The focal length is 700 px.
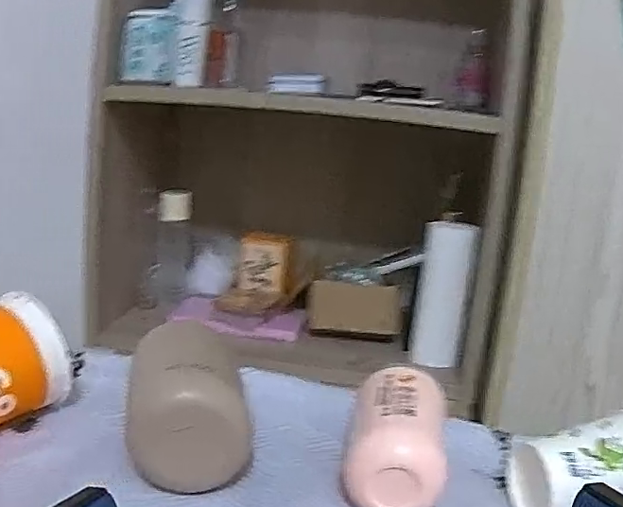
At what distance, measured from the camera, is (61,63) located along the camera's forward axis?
1.181 meters

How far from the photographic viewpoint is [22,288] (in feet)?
4.191

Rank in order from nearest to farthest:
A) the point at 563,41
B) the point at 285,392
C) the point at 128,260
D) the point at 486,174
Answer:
the point at 285,392
the point at 563,41
the point at 486,174
the point at 128,260

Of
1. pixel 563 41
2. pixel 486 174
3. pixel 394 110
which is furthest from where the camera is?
pixel 486 174

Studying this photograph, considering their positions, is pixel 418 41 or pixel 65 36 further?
pixel 65 36

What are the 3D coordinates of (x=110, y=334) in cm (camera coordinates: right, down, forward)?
(-26.2, 10.1, 88.7)

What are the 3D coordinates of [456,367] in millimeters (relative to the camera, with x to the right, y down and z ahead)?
(181, 141, 863)

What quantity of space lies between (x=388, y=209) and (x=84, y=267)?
0.454 meters

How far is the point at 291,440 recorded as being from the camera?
46.7 cm

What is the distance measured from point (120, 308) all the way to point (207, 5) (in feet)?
1.363

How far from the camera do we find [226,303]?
0.940 metres

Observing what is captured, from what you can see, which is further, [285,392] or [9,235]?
[9,235]

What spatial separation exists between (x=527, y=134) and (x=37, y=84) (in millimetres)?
889

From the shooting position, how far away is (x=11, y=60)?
46.97 inches

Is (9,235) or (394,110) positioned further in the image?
(9,235)

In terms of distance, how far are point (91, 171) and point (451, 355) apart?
499mm

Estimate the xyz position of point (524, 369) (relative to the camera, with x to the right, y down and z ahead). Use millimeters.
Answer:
(228, 122, 725)

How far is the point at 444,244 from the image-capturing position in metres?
0.841

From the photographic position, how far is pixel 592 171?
67.3cm

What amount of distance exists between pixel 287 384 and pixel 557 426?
369 mm

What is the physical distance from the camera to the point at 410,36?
1.004m

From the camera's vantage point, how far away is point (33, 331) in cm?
44.1

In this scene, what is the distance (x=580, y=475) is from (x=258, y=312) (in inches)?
23.65
